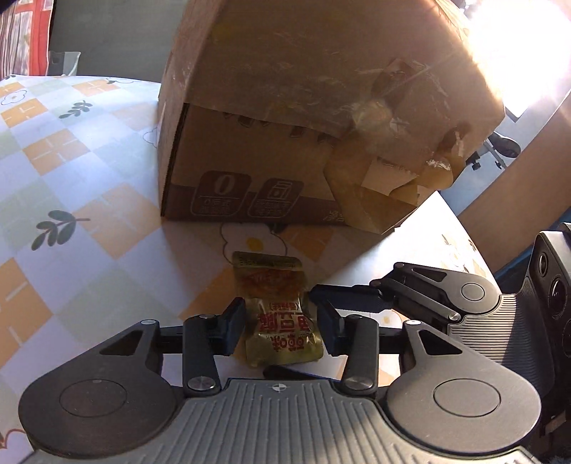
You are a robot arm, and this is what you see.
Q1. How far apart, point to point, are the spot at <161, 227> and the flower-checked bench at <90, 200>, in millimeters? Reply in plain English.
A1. Straight-line distance, the spot at <161, 227> to the flower-checked bench at <90, 200>: 63 millimeters.

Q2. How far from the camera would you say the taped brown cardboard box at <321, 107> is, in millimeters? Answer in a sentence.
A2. Along the camera's viewing axis, the taped brown cardboard box at <321, 107> is 140 millimeters out.

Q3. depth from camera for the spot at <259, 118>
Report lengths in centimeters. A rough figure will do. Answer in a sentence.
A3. The distance from the camera to the spot at <259, 118> is 13 centimeters.

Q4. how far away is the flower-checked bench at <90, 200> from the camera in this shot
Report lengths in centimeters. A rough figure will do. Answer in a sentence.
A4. The camera sees the flower-checked bench at <90, 200> at a depth of 16 centimeters.

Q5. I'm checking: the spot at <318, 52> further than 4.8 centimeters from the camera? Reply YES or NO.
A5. YES

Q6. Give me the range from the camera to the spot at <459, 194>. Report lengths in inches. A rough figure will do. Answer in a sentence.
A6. Seen from the camera, the spot at <459, 194> lies at a depth of 49 inches.

